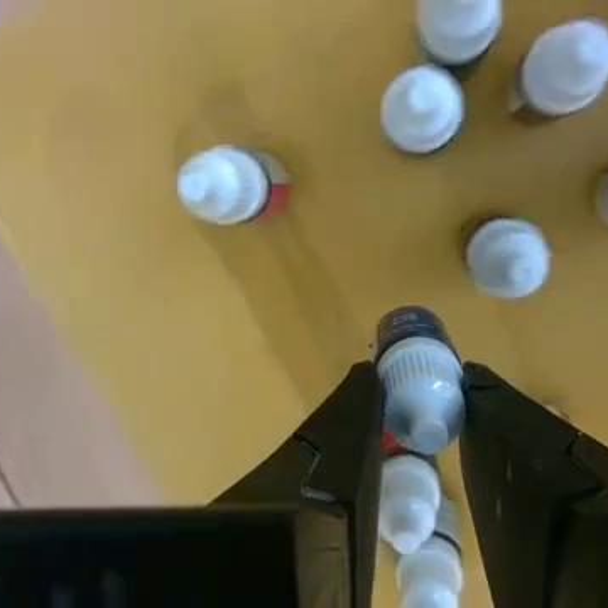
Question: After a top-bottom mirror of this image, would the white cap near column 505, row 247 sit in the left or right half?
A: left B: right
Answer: B

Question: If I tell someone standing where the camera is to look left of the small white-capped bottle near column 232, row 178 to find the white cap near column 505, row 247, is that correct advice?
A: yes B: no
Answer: B

